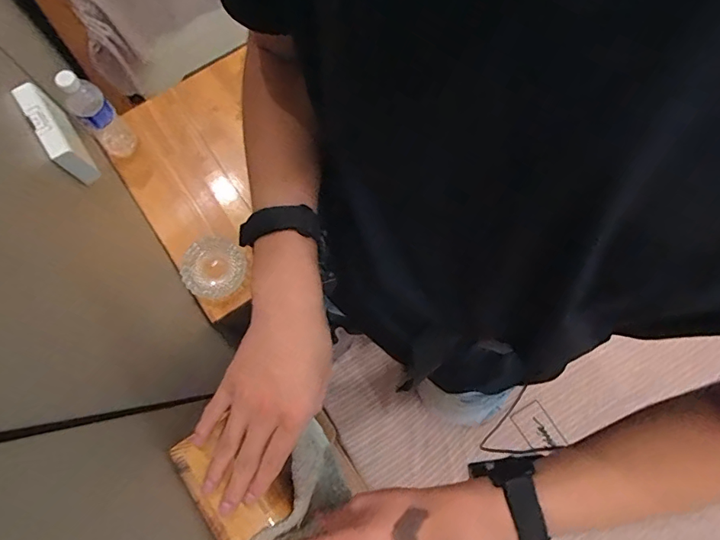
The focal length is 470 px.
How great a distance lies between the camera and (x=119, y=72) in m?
1.338

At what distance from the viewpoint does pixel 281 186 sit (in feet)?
1.273

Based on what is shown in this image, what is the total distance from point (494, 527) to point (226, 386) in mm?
237

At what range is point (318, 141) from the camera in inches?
13.94

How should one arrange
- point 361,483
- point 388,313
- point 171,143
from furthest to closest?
1. point 171,143
2. point 361,483
3. point 388,313

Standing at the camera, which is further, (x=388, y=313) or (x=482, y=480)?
(x=388, y=313)

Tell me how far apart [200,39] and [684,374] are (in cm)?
158.1

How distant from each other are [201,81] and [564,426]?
3.551ft

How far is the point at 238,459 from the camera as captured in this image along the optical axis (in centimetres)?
37.9

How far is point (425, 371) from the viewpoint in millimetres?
468

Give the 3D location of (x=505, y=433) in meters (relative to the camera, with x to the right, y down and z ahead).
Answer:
(0.305, 0.343, 0.980)

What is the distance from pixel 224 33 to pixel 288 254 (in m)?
1.421

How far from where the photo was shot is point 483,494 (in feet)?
1.218

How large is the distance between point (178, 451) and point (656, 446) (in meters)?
0.371

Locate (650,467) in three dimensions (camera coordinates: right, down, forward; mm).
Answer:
(197, 134, 317)

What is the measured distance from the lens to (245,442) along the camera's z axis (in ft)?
1.242

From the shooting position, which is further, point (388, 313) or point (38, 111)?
point (38, 111)

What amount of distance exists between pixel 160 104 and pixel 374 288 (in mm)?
821

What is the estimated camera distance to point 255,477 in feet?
1.248

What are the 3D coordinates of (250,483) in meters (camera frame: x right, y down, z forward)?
(-0.089, 0.173, 0.380)

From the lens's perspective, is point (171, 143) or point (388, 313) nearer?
point (388, 313)

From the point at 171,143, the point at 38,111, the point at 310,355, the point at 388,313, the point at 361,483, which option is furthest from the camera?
the point at 171,143

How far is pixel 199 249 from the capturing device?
3.185 feet
